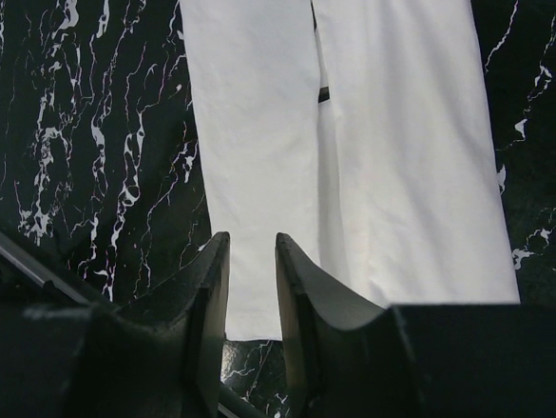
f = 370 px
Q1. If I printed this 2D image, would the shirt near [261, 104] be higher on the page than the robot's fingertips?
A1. Yes.

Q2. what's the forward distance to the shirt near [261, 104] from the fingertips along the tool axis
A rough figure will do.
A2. Looking down the gripper's axis, the fingertips are behind the shirt near [261, 104] by 18 centimeters.

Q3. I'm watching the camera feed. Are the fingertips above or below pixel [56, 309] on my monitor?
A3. In the picture, the fingertips are above pixel [56, 309].

